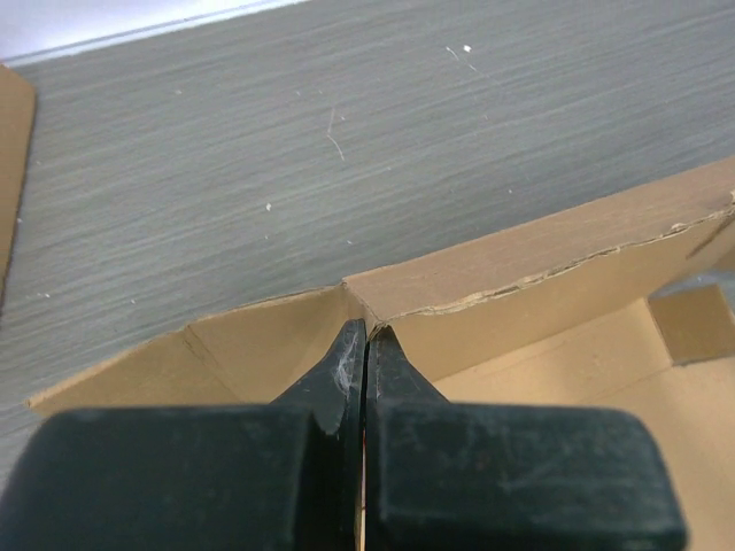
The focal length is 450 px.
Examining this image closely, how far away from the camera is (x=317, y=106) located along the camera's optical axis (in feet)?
1.373

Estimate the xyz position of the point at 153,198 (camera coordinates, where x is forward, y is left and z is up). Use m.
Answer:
(0.379, 0.182, 0.067)

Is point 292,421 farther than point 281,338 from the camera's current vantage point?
No

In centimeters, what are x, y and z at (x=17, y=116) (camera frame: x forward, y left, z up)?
(37.5, 29.5, 13.6)

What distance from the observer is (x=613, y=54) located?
46.5 cm

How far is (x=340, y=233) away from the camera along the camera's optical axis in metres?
0.382

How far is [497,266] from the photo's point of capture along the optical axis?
0.462 ft

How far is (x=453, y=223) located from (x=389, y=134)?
0.103m

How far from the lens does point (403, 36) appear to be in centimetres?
45.1

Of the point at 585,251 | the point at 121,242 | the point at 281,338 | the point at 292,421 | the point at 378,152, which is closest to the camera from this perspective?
the point at 292,421

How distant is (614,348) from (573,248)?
0.715 feet

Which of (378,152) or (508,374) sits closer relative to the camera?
(508,374)

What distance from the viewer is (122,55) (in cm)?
41.9

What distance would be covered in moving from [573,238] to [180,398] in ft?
0.551

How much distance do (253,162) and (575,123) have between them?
309mm

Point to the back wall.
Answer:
[540,287]

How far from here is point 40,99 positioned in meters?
0.399

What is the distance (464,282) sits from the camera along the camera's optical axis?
0.135 metres
